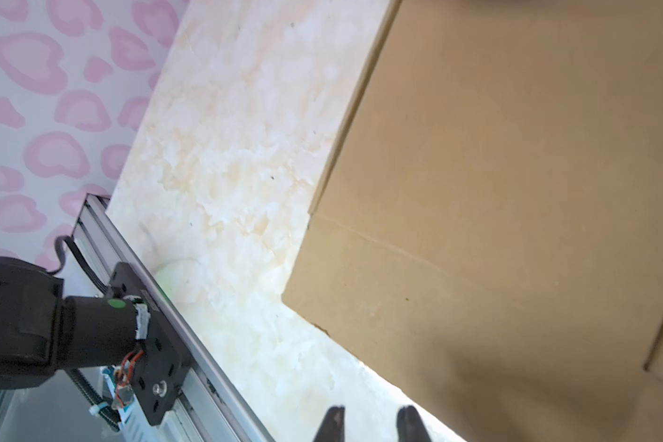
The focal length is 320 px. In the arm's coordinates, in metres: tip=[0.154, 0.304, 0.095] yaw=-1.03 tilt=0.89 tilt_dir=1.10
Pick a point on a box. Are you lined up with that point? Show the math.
Box: pixel (561, 127)
Where the gripper would land if it went straight down: (417, 401)
Error right in the picture: about 0.061 m
Error up in the picture: about 0.092 m
Picture right, in the arm's axes = (cos(yaw), sin(yaw)) = (cos(-1.03), sin(-1.03)) = (0.515, -0.857)
Picture up, in the arm's axes = (-sin(yaw), cos(yaw)) = (0.857, 0.515)
Move = error right * picture right + error up * picture up = 0.061 * (0.515, -0.857) + 0.092 * (0.857, 0.515) = (0.110, -0.005) m
Target = tip + move = (0.154, 0.304) + (0.110, -0.005) = (0.264, 0.299) m
Distance to move = sqrt(0.110^2 + (-0.005)^2) = 0.110 m
Lined up (within 0.02 m)? 0.110 >= 0.02, so no
